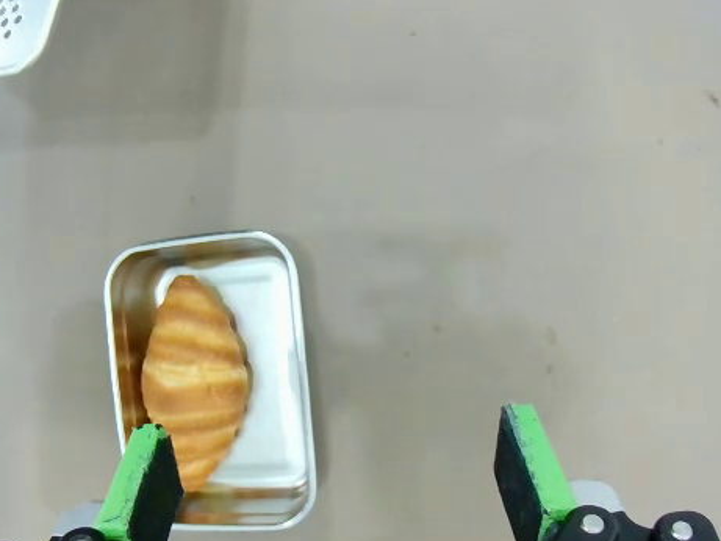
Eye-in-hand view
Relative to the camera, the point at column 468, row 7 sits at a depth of 38 cm.
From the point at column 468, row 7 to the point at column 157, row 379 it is 34 cm.
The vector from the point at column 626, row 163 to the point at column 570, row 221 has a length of 6 cm.
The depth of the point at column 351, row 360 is 38 cm.
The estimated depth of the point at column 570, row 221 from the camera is 37 cm.
